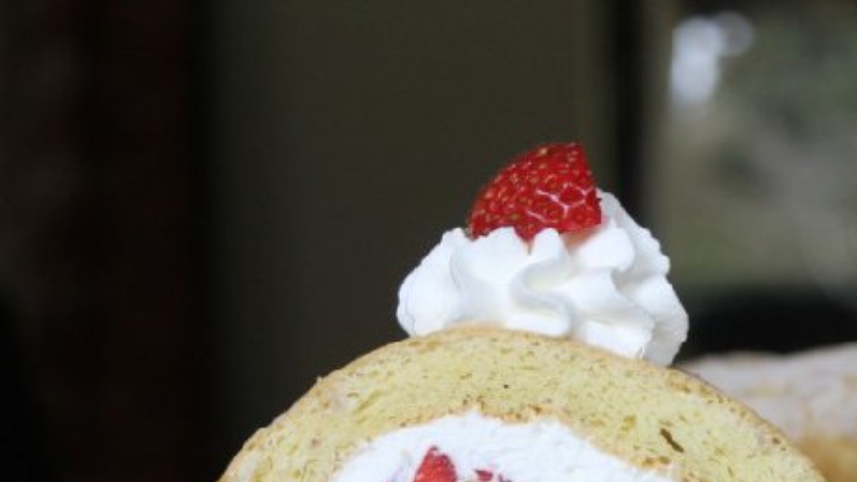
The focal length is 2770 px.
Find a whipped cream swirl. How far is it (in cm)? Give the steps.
Location: (553, 288)
Opposite edges: (407, 277), (676, 296)
Size in the image = sqrt((676 - 407)^2 + (296 - 277)^2) = 270 px
Physical size ≈ 3.7 cm
Depth = focal length * physical size / size in the image = 2770 * 3.7 / 270 = 38.0 cm
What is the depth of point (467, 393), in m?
0.378
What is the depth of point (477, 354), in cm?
37.8
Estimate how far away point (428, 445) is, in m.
0.380
